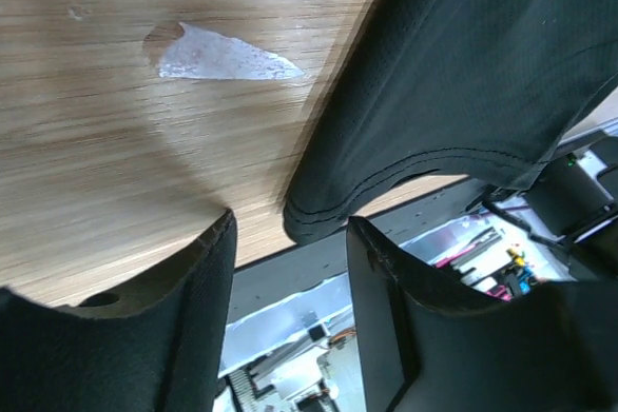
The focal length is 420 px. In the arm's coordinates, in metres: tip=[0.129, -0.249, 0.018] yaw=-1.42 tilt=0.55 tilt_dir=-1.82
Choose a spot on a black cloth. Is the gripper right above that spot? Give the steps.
Black cloth: at (499, 35)
Spot straight below the gripper: (290, 215)
Gap right in the picture ≈ 0.069 m
Gap up in the picture ≈ 0.055 m
Picture right, in the arm's axes = (cos(yaw), sin(yaw)) = (cos(-1.42), sin(-1.42)) = (0.150, -0.989)
Picture up, in the arm's axes = (-sin(yaw), cos(yaw)) = (0.989, 0.150)
Move = gap right * picture right + gap up * picture up = 0.069 * (0.150, -0.989) + 0.055 * (0.989, 0.150) = (0.065, -0.060) m
New position = tip + move = (0.129, -0.249) + (0.065, -0.060) = (0.194, -0.309) m
Length of the move = sqrt(0.065^2 + (-0.060)^2) = 0.088 m
Lined up (within 0.02 m)? 0.088 >= 0.02, so no
